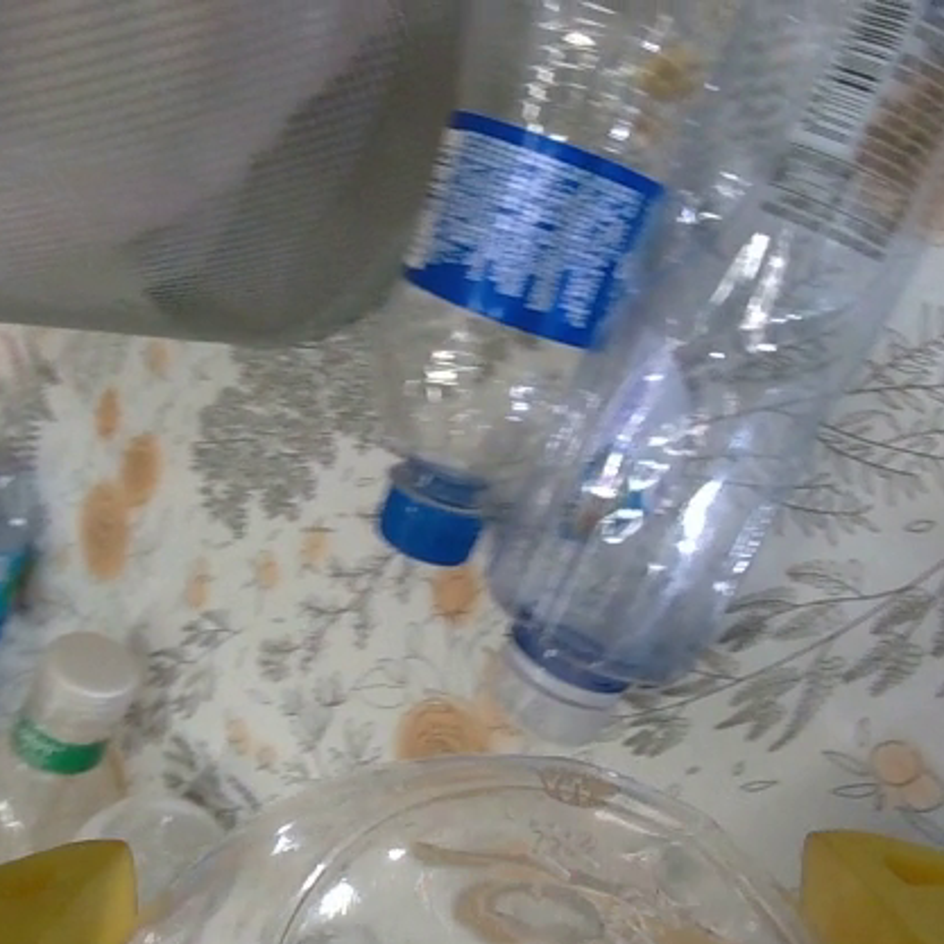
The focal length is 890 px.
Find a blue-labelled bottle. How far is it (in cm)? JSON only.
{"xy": [578, 89], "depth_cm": 18.9}
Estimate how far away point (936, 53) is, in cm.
15.0
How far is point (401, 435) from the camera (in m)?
0.239
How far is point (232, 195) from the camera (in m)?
0.229
